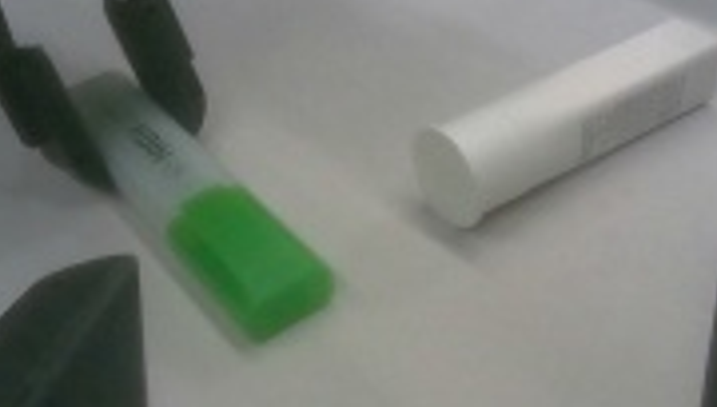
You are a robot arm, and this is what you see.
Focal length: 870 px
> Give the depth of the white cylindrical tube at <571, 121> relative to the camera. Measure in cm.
approximately 21.8 cm
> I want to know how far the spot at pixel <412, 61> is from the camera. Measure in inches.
approximately 11.1 in
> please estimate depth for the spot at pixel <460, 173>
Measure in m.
approximately 0.209 m
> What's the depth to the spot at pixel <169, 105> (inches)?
approximately 10.1 in
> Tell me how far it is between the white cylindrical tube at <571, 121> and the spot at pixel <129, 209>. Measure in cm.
approximately 12.1 cm
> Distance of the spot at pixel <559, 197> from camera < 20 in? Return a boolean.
true
